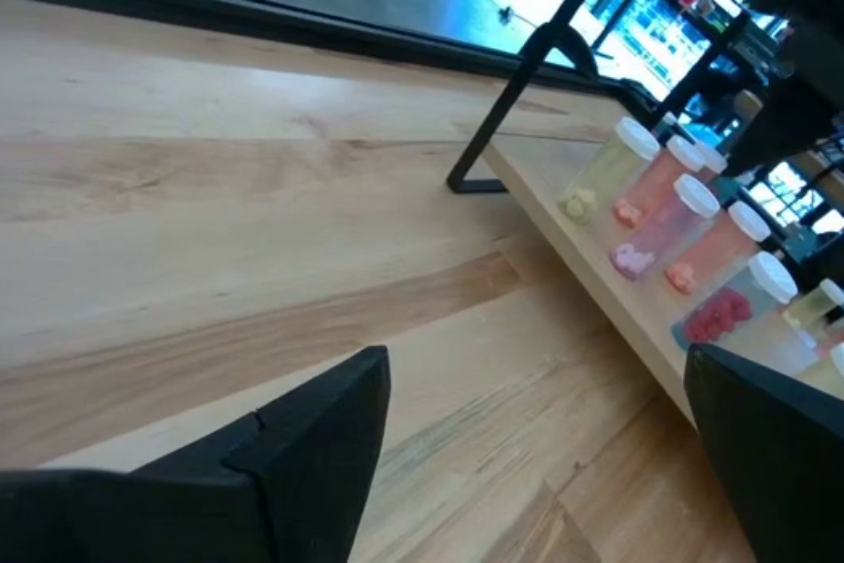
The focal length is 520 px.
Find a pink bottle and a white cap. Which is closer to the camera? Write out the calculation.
Pink bottle: pixel (651, 246), depth ≈ 29.5 cm
White cap: pixel (769, 272), depth ≈ 25.3 cm
Comparison: 25.3 < 29.5
Closer to the camera: white cap
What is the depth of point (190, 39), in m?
0.290
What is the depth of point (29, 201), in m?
0.184
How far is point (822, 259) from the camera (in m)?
0.623
